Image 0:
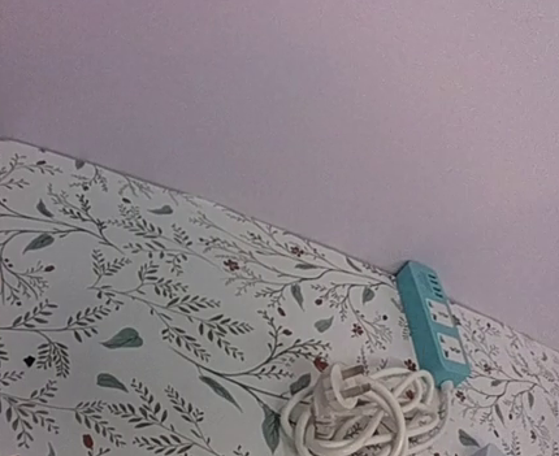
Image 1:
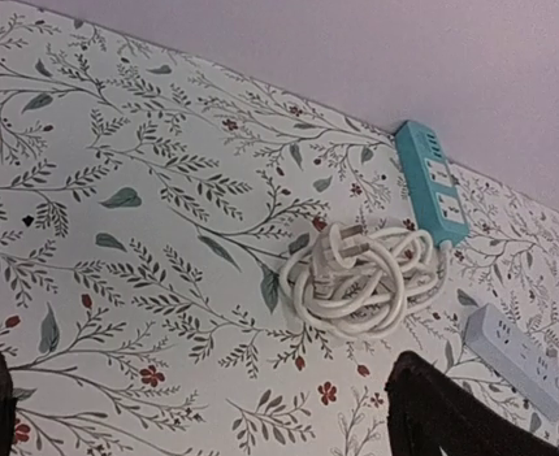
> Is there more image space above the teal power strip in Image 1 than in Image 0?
no
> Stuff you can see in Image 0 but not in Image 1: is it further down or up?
up
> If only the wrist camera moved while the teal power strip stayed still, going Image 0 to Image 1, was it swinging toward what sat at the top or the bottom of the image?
the bottom
